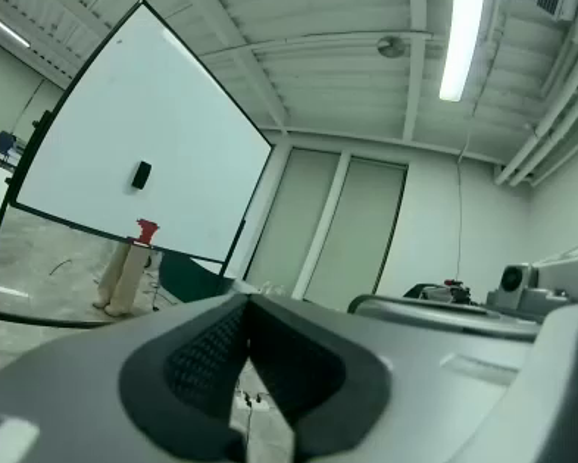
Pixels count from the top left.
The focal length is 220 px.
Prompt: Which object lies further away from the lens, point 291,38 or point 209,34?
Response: point 209,34

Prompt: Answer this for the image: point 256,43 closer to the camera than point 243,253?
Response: yep

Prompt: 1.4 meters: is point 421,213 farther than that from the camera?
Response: yep

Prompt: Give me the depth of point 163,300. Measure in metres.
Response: about 1.92 meters

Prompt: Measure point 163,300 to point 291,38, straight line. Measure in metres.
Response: about 2.52 meters

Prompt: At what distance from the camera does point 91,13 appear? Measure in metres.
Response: about 1.19 meters

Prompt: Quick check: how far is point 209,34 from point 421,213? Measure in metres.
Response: about 2.75 meters

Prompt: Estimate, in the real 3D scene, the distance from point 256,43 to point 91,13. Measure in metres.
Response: about 2.34 meters

